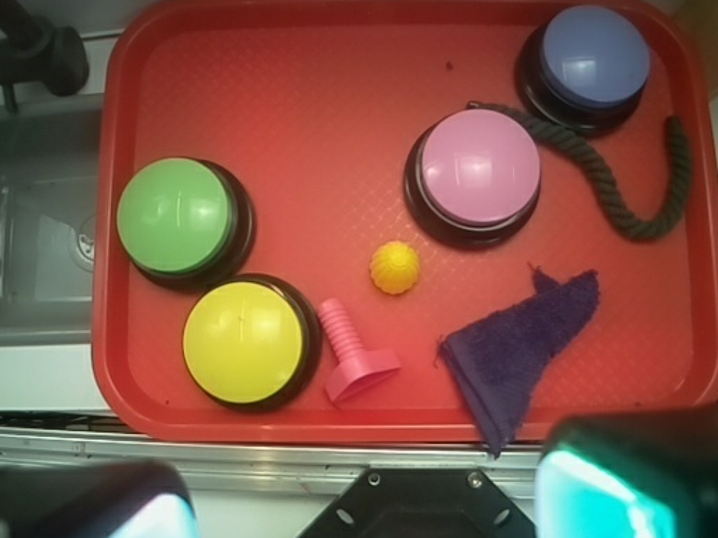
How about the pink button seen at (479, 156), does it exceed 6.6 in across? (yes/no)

No.

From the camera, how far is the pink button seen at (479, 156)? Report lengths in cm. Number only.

27.5

